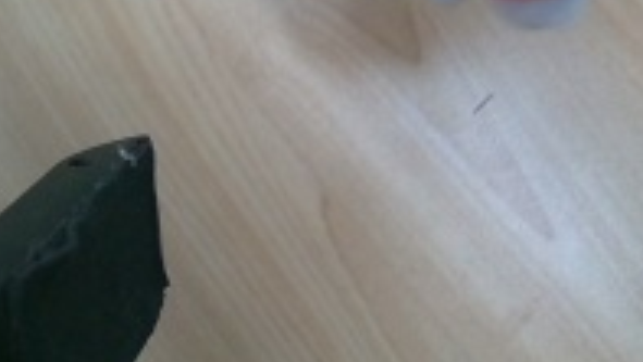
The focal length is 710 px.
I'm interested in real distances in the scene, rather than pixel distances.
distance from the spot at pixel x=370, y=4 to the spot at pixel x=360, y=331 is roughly ten centimetres
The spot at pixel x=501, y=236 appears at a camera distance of twenty-three centimetres.
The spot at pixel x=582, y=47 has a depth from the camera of twenty-two centimetres.
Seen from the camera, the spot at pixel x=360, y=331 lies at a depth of twenty-three centimetres.
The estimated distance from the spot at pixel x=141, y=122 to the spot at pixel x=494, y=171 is eleven centimetres.
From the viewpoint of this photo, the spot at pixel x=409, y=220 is twenty-two centimetres away.
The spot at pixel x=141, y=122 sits twenty-two centimetres from the camera.
